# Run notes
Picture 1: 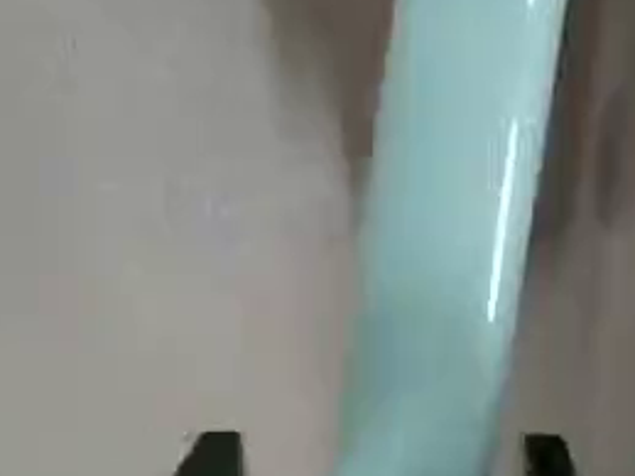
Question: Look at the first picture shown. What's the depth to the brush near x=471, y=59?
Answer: Roughly 12.8 centimeters

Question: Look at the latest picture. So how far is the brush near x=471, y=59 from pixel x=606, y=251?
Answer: Roughly 7.3 centimeters

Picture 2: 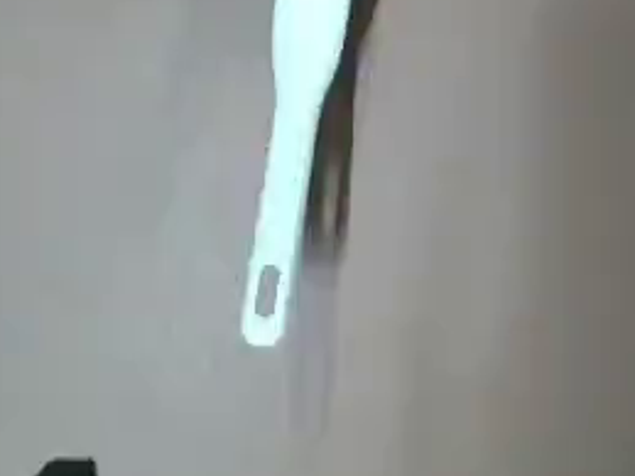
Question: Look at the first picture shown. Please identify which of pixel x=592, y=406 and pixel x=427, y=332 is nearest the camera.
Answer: Pixel x=427, y=332

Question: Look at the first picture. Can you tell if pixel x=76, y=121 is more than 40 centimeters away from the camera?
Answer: No

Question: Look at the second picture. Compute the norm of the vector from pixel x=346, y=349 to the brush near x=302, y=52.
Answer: Roughly 18.7 centimeters

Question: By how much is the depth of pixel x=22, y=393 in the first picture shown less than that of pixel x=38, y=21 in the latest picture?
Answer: 32.1 centimeters

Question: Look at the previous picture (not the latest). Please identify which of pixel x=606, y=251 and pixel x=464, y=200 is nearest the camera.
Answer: Pixel x=464, y=200

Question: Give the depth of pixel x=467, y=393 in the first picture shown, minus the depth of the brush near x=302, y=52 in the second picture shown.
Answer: -34.1 centimeters

